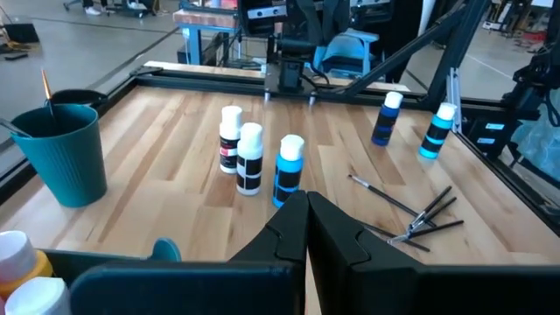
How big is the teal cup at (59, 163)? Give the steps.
Real size ≈ 10.5 cm
Opposite edges: (53, 120), (65, 205)
Size in the image = √((65 - 53)² + (205 - 120)²) = 86 px
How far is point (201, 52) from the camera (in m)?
1.659
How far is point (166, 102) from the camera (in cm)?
61.0
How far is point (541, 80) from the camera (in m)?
0.655
